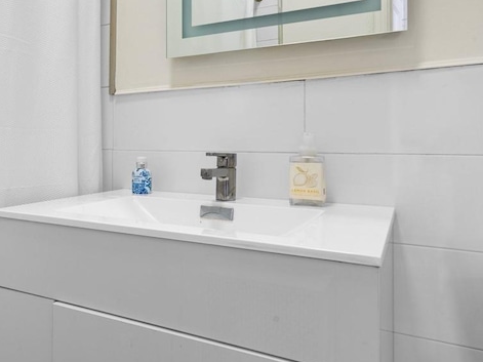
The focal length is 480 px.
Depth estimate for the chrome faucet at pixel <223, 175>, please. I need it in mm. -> 1183 mm
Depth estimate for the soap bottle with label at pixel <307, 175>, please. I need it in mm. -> 1103 mm
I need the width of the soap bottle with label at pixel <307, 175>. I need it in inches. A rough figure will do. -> 3 in
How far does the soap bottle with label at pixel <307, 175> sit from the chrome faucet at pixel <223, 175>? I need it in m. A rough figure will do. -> 0.20 m
